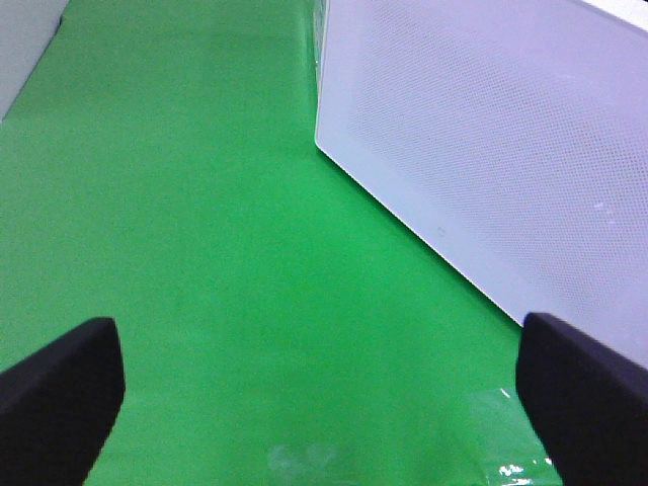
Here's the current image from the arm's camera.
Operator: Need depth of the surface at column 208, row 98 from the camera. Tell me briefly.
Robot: Estimated at 57.6 cm.
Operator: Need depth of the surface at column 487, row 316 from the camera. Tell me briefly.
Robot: Estimated at 41.1 cm.
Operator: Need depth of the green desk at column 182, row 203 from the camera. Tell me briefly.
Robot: Estimated at 46.9 cm.
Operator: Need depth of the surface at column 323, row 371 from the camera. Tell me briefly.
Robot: Estimated at 37.0 cm.
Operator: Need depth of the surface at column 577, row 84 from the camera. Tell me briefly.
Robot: Estimated at 28.6 cm.
